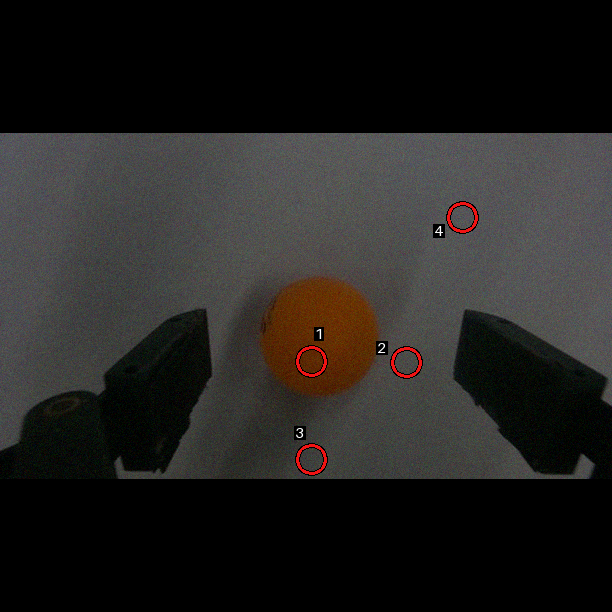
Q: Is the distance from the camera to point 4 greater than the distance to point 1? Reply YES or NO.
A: YES
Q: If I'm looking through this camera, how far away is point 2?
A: 140mm
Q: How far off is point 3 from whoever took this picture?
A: 143mm
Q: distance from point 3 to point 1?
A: 69mm
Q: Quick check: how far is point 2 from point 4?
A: 68mm
